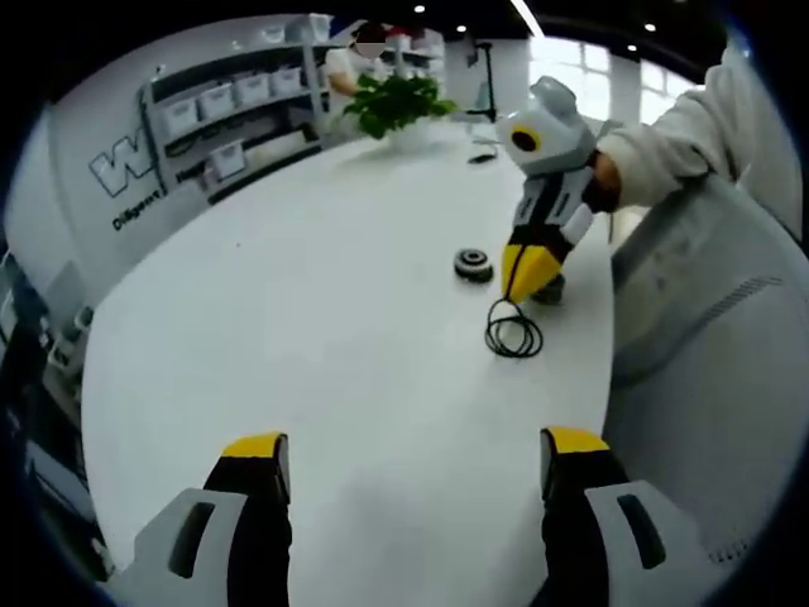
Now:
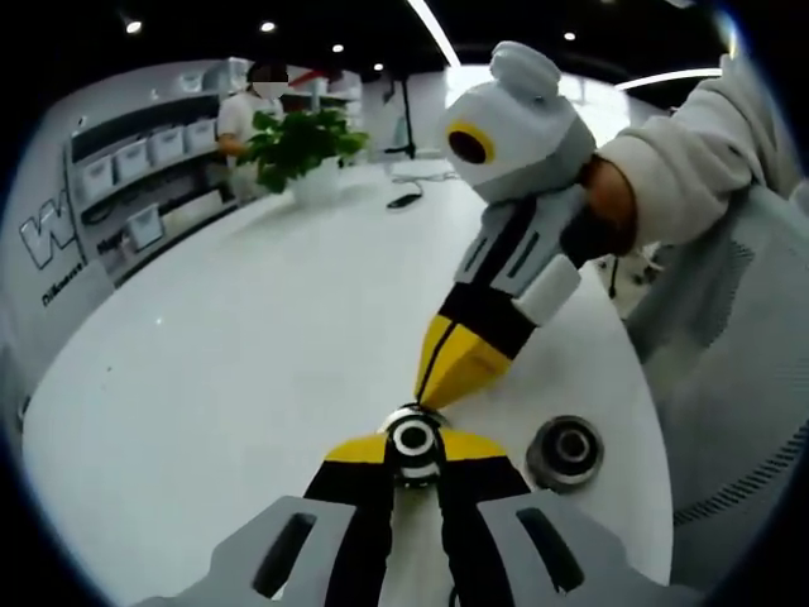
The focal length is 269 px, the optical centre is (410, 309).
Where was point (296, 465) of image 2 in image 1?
[409, 272]
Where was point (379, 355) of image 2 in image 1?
[458, 236]
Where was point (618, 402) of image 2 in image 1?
[587, 282]
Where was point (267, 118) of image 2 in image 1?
[369, 78]
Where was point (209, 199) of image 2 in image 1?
[292, 138]
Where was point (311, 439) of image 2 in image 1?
[418, 262]
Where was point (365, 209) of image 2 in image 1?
[450, 161]
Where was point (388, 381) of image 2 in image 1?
[462, 245]
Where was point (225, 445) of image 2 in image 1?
[363, 266]
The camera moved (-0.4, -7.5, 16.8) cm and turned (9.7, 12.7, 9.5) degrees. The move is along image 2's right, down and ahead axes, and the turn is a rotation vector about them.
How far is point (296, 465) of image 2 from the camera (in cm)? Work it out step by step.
Same point in image 1: (409, 272)
Lens distortion: too large to triangulate
Estimated depth ≈ 12.6 cm
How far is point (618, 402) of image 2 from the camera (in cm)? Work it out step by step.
Same point in image 1: (587, 282)
Lens distortion: too large to triangulate
Estimated depth ≈ 13.4 cm
